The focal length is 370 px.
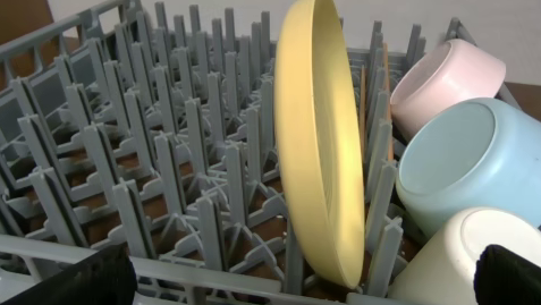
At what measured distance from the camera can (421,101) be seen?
0.315m

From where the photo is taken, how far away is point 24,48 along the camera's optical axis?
0.394 metres

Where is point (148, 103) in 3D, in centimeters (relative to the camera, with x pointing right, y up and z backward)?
(-14.5, 5.8, -44.8)

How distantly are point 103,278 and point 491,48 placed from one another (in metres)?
0.608

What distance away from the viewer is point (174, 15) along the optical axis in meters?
0.609

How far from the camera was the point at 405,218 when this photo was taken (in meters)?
0.290

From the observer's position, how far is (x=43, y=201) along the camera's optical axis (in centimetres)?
24.6

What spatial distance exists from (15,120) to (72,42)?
0.472 ft

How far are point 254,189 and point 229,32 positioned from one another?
0.288 meters

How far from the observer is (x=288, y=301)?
0.516ft

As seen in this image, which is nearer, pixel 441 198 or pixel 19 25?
pixel 441 198

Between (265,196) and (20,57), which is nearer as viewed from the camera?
(265,196)

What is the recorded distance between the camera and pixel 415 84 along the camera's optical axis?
33.8 cm

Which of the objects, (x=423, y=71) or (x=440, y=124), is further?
(x=423, y=71)

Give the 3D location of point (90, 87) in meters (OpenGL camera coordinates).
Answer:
(-0.227, 0.082, -0.480)

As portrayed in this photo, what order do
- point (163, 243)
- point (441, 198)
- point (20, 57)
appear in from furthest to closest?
point (20, 57) → point (163, 243) → point (441, 198)

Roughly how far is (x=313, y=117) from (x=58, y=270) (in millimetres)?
141

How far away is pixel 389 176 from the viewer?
24.6 centimetres

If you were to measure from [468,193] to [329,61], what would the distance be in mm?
139

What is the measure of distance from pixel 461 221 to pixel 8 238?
0.730 feet

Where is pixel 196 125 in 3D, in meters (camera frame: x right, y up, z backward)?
(-0.063, 0.024, -0.325)

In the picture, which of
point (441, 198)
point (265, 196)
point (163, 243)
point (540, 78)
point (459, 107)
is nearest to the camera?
point (441, 198)

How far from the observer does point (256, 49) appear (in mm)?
519
